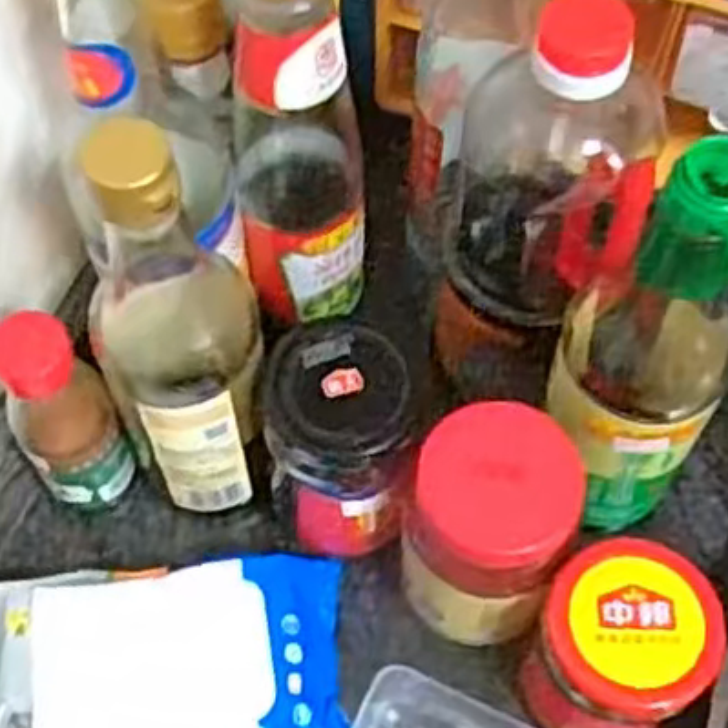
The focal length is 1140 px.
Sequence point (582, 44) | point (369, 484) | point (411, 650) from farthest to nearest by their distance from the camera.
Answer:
1. point (411, 650)
2. point (369, 484)
3. point (582, 44)

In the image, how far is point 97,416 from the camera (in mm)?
504

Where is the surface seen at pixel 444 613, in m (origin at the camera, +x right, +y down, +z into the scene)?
(0.034, 0.108, 0.493)

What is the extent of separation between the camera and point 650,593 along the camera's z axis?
0.442m

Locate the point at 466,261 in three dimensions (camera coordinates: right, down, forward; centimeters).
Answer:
(4.5, -4.5, 50.6)

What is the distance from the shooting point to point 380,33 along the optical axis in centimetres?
60.0

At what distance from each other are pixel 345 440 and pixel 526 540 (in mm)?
86

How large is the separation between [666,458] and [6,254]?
0.297 m

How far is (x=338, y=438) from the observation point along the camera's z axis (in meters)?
0.477

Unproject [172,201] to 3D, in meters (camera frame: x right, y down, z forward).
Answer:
(-0.063, -0.053, 0.371)

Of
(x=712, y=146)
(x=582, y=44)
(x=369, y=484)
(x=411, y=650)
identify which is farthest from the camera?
(x=411, y=650)

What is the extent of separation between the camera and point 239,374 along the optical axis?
46.2 centimetres

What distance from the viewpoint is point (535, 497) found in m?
0.444

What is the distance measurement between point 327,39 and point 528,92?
0.261ft

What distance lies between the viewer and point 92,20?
0.423m

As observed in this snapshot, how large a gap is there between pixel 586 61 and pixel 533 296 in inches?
4.67

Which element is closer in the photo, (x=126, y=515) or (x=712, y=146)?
(x=712, y=146)

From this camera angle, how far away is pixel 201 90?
0.501 meters

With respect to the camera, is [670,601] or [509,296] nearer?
[670,601]

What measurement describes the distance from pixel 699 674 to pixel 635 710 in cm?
2.8

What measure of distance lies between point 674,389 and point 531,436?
5.7 centimetres

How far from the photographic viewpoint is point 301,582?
0.523 meters

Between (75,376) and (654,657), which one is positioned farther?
(75,376)
